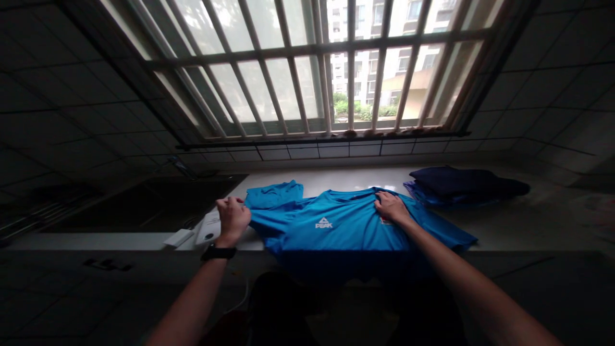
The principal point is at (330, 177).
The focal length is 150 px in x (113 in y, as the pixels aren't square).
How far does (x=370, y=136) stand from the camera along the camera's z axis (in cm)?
67.2

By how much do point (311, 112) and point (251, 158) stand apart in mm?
429

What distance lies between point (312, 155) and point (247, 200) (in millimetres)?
399

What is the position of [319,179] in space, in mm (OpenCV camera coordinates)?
(-57, 12, 793)

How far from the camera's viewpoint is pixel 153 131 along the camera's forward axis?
2.205 feet

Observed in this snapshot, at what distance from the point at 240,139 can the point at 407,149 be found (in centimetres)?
79.7

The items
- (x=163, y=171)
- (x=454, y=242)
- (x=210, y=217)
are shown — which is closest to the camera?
(x=454, y=242)

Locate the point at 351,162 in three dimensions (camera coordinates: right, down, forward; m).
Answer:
(0.109, -0.100, 0.771)

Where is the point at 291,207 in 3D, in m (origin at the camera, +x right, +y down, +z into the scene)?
(-0.134, 0.133, 0.514)

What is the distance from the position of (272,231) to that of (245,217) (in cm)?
9.8

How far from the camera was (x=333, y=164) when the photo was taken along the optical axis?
2.573ft

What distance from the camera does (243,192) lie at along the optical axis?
0.64 metres

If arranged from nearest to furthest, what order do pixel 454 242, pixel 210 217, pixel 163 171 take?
pixel 454 242, pixel 210 217, pixel 163 171

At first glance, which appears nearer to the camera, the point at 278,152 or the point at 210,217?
the point at 210,217

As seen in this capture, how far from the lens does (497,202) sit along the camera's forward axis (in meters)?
0.47

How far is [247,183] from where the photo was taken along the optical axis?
70.5 cm

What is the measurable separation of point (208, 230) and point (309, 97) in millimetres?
781

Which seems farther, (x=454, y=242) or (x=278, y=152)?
(x=278, y=152)

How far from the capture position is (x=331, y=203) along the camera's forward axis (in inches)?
20.47

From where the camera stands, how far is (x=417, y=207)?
0.48 metres

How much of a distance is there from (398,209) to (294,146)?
0.57 meters

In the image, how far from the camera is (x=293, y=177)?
30.74 inches
